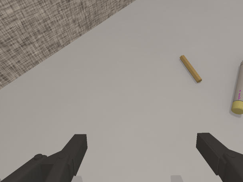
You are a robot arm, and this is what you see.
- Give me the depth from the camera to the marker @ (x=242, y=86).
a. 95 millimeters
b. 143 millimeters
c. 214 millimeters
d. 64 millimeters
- c
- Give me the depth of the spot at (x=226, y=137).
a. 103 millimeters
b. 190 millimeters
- b
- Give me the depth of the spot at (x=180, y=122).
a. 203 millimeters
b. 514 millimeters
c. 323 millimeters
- a
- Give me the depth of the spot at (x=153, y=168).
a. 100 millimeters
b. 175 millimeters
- b
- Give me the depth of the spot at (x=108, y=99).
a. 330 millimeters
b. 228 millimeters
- b
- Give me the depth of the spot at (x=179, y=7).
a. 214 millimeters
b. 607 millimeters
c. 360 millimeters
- c
